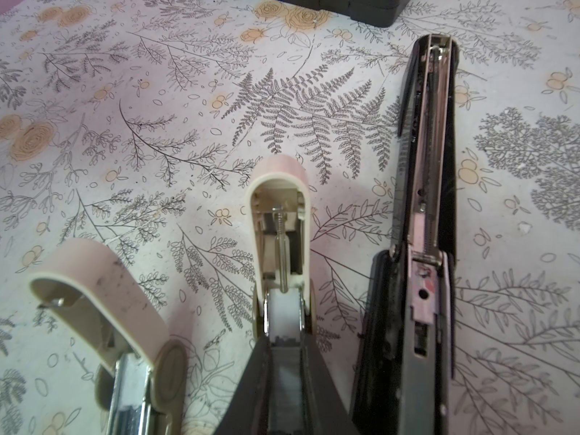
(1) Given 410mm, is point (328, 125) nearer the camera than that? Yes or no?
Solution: yes
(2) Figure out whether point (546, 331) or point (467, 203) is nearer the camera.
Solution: point (546, 331)
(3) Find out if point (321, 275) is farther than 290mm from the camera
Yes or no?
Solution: no
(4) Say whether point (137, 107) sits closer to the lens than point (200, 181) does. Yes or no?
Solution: no
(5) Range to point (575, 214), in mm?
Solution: 132mm
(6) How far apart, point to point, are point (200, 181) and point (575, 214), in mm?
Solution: 217mm
